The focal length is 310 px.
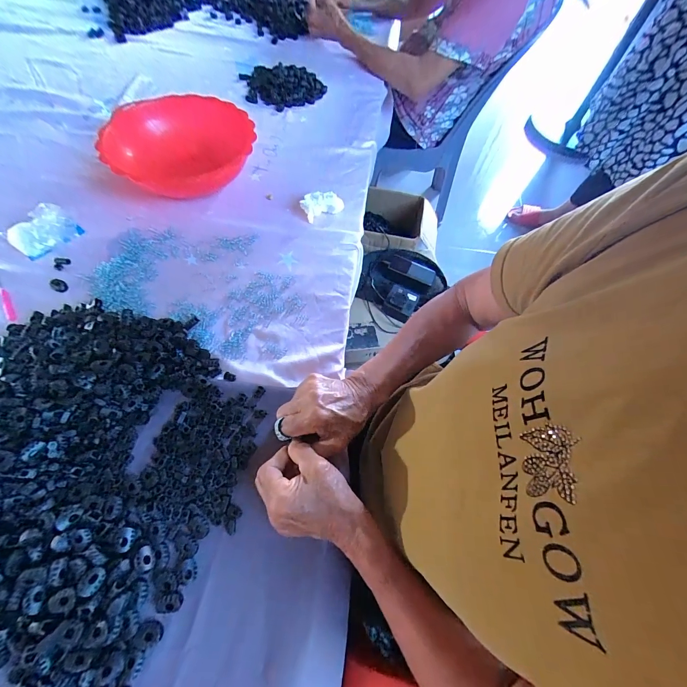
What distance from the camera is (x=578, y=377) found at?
17.6cm

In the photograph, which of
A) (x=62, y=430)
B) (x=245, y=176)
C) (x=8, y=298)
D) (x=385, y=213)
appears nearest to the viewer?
(x=62, y=430)

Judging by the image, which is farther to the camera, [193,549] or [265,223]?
[265,223]

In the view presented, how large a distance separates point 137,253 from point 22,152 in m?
0.415

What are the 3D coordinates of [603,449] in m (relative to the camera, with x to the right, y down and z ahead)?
(0.127, 0.052, 0.153)

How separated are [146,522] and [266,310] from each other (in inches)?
11.21

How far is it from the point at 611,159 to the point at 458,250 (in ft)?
1.691

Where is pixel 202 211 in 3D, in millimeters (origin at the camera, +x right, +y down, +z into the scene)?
(-244, -228, 542)

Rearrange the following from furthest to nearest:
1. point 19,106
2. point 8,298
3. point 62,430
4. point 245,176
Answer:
point 19,106 > point 245,176 > point 8,298 > point 62,430

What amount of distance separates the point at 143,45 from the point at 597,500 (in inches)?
48.64

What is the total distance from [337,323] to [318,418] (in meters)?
0.175

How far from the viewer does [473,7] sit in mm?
592

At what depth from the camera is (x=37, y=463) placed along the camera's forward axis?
0.325 meters

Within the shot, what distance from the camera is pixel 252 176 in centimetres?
61.0

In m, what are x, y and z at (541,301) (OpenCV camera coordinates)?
(0.155, -0.033, 0.245)

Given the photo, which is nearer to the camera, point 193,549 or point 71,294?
point 193,549

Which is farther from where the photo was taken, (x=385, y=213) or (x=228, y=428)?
(x=385, y=213)

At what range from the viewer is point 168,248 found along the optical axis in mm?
507

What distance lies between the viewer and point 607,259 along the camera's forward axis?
0.658 feet

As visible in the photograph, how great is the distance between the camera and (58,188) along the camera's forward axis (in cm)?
57.5

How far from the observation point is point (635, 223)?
0.189 m

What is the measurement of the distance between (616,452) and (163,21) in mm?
1504

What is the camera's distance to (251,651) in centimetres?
28.9
